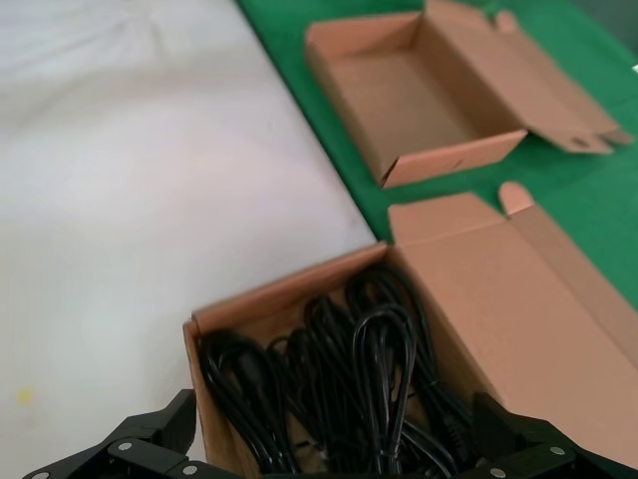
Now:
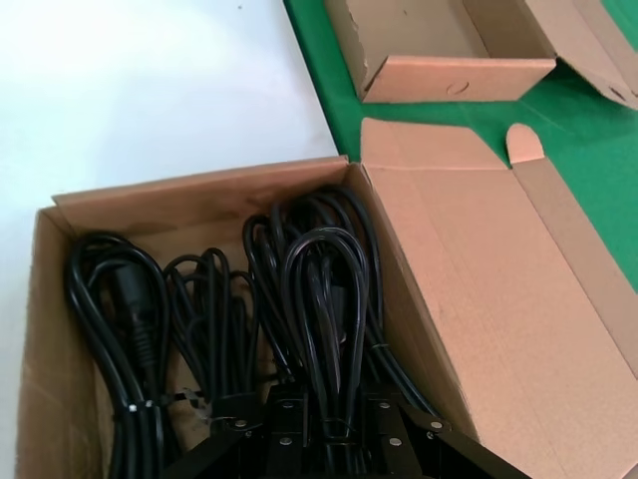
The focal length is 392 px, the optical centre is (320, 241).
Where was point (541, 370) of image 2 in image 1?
[565, 382]
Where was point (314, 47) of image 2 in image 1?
[335, 149]
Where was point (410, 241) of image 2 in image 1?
[444, 299]
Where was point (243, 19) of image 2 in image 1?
[275, 136]
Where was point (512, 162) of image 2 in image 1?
[509, 213]
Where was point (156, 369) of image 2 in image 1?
[281, 428]
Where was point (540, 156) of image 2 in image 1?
[530, 204]
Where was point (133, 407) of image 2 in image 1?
[270, 459]
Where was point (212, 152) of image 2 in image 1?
[277, 250]
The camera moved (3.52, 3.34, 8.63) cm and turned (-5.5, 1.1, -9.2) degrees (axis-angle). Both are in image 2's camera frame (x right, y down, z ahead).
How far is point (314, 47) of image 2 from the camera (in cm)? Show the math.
In image 1: (335, 149)
Lens distortion: small
Without the rotation = (335, 149) rotated by (5.5, -1.1, 9.2) degrees = (346, 112)
Disparity in y = 112 - 47 = 65 px
Pixels from centre = 112 - 241 = -129 px
Depth = (focal length * move down - pixels from centre * move ahead) / disparity = (392 * 3.34 - (-129) * 8.63) / 65 = (1309.28 - (-1113.27)) / 65 = 2422.55 / 65 = 37.3 cm
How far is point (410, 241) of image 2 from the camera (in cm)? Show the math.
In image 1: (444, 299)
Lens distortion: small
Without the rotation = (444, 299) rotated by (5.5, -1.1, 9.2) degrees = (427, 279)
Disparity in y = 279 - 241 = 38 px
Pixels from centre = 279 - 241 = 38 px
Depth = (focal length * move down - pixels from centre * move ahead) / disparity = (392 * 3.34 - 38 * 8.63) / 38 = (1309.28 - 327.94) / 38 = 981.34 / 38 = 25.8 cm
